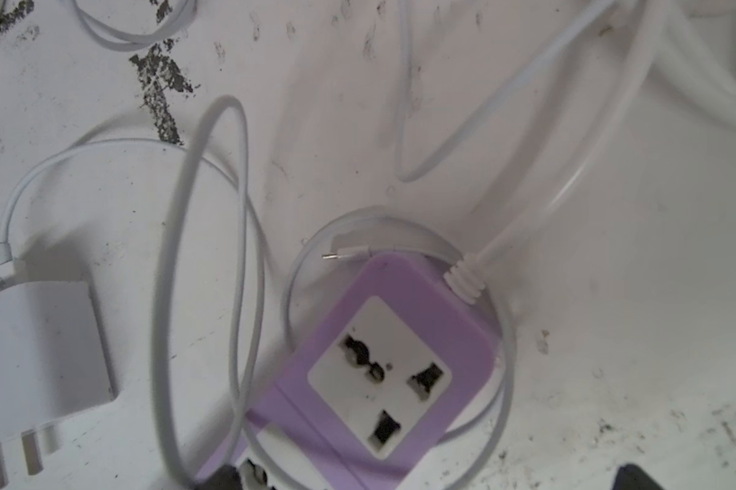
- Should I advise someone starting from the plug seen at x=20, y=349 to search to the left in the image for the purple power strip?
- no
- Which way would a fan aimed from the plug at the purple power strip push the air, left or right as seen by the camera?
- right
